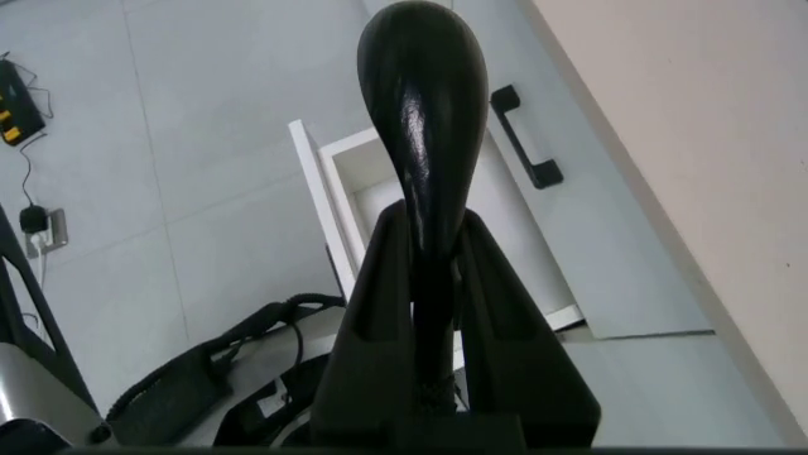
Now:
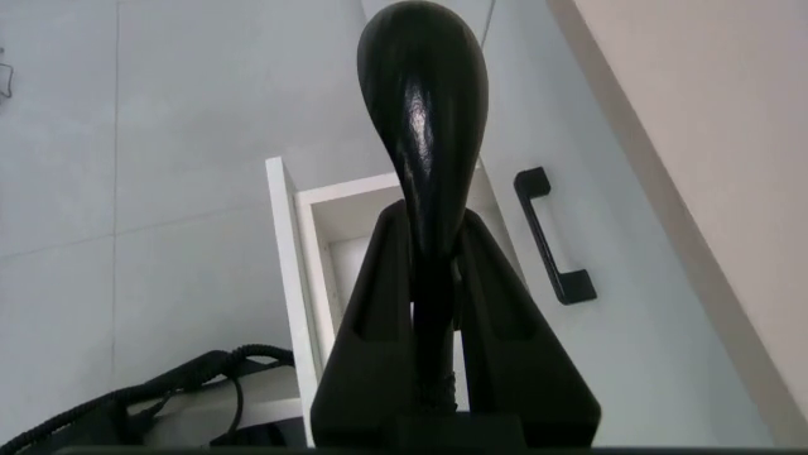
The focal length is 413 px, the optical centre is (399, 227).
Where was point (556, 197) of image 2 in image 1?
[525, 109]
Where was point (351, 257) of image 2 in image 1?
[373, 204]
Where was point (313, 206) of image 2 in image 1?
[334, 158]
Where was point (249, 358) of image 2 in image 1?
[300, 305]
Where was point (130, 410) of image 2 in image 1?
[212, 357]
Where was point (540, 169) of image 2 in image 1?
[510, 87]
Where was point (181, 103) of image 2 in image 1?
[200, 96]
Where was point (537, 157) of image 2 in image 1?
[506, 76]
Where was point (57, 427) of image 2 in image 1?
[157, 379]
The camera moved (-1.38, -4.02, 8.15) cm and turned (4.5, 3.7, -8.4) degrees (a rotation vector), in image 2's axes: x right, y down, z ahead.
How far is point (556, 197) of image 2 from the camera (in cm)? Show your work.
Same point in image 1: (525, 109)
Lens distortion: small
Without the rotation = (525, 109) rotated by (-4.5, -3.7, 8.4) degrees = (507, 162)
Shift in x = 507 - 556 = -49 px
Pixels from centre = 507 - 399 = 108 px
Depth = (focal length · move right - pixels from centre · move ahead) / shift = (413 · (-1.38) - 108 · 8.15) / (-49) = (-569.94 - 880.2) / (-49) = -1450.14 / (-49) = 29.6 cm
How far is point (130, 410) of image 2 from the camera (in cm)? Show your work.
Same point in image 1: (212, 357)
Lens distortion: small
Without the rotation = (212, 357) rotated by (-4.5, -3.7, 8.4) degrees = (153, 366)
Shift in y = 366 - 410 = -44 px
Pixels from centre = 366 - 227 = 139 px
Depth = (focal length · move down - pixels from centre · move ahead) / shift = (413 · (-4.02) - 139 · 8.15) / (-44) = (-1660.26 - 1132.85) / (-44) = -2793.11 / (-44) = 63.5 cm
